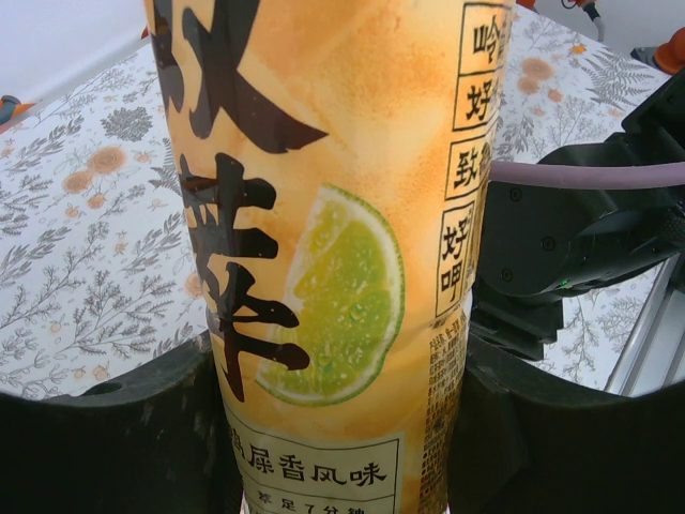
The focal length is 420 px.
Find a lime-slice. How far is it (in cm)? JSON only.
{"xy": [346, 275], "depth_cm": 7.3}
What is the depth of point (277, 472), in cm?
9.5
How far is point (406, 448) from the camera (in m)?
0.092
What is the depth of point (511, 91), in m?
0.575
